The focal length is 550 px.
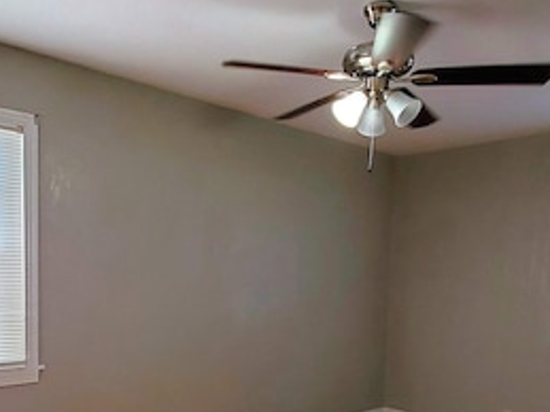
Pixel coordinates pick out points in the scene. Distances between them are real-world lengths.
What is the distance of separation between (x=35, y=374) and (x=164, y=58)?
1.88 meters

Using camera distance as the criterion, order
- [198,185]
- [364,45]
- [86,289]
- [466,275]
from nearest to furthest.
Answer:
[364,45] → [86,289] → [198,185] → [466,275]

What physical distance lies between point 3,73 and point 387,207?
3.46m

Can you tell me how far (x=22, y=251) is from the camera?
9.74 ft

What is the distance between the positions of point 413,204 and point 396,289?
806 mm

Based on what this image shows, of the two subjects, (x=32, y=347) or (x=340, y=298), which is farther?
(x=340, y=298)

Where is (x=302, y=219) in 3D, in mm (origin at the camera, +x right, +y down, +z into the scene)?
(221, 153, 4551)

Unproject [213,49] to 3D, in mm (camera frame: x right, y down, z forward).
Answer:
(-319, -759, 3027)

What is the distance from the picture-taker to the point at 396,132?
4481mm

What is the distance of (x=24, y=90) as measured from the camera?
3.08 meters

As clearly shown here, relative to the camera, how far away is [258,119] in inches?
169

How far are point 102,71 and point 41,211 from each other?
35.9 inches

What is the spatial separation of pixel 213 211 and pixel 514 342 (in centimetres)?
265

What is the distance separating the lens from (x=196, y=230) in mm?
3809

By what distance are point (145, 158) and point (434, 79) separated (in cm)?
189

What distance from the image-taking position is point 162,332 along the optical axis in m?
3.56

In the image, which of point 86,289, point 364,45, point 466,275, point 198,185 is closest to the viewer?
point 364,45

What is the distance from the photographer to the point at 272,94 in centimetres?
373

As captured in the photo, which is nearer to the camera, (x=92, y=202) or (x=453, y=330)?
(x=92, y=202)

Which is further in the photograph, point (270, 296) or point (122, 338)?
point (270, 296)

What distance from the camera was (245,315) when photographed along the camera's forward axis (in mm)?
4077

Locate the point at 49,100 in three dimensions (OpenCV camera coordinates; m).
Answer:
(-1.24, -0.54, 3.18)

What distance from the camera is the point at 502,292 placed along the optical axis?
4.54 metres
